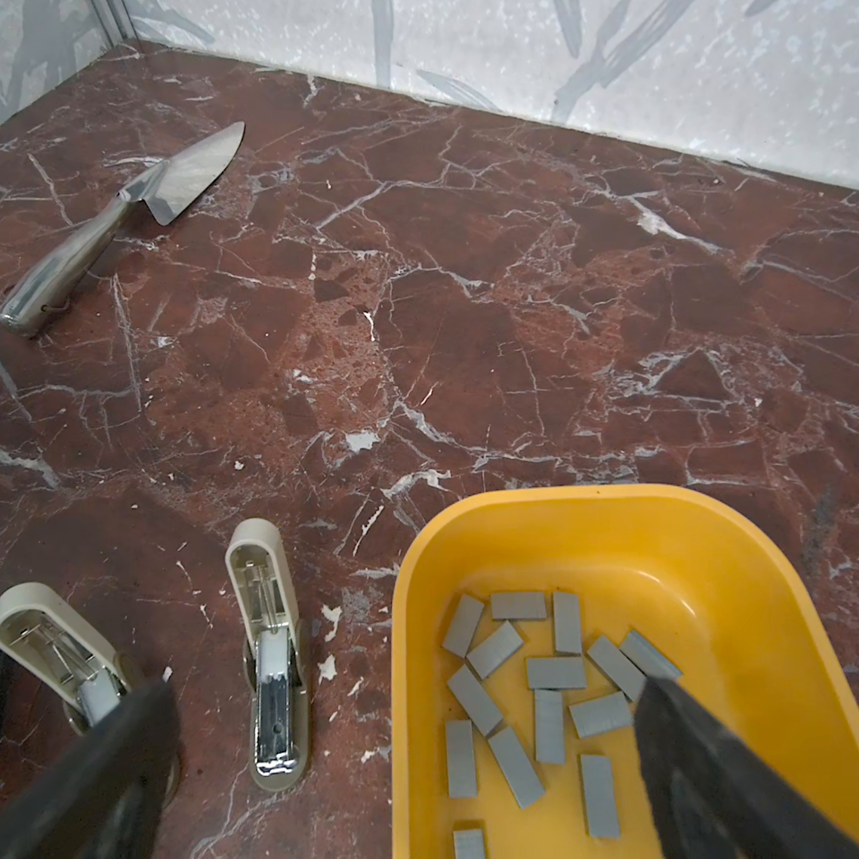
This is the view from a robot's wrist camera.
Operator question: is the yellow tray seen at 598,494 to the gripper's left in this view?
no
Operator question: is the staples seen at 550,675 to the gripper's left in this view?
no
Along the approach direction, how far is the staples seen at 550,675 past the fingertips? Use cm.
10.2cm
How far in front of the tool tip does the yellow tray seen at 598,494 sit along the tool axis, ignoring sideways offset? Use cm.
12.6cm
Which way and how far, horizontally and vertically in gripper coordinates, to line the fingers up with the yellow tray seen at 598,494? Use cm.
right: 9.1cm and down: 4.7cm
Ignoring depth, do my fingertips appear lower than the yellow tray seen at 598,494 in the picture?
yes
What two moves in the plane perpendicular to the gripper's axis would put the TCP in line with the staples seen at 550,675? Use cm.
right: 7.3cm and down: 12.8cm
